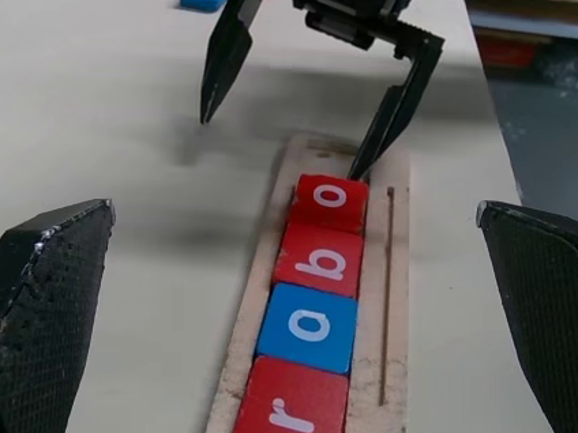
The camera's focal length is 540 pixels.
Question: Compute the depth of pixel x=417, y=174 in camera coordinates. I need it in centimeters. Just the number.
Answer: 27.4

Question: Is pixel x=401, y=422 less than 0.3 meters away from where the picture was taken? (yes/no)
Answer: yes

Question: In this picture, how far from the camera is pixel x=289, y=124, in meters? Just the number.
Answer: 0.293

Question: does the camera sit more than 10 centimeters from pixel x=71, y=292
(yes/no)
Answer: no

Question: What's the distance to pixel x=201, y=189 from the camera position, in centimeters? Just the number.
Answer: 25.2

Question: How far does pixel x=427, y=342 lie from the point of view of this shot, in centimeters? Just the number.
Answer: 20.5

